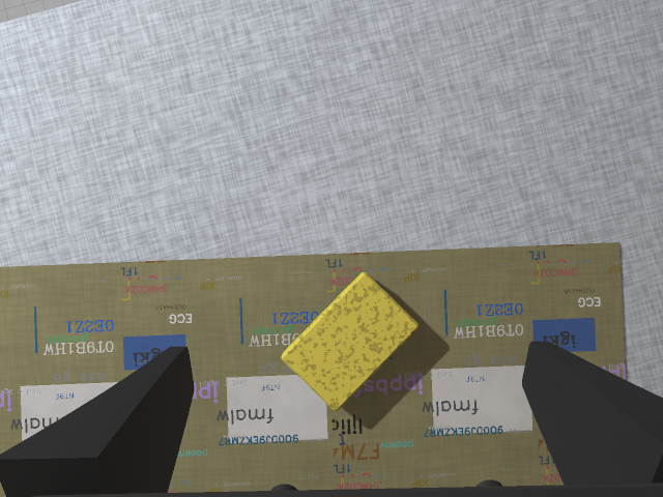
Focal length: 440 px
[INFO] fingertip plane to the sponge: 19.5 cm
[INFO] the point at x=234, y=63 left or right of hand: left
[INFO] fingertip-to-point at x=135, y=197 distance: 32.3 cm
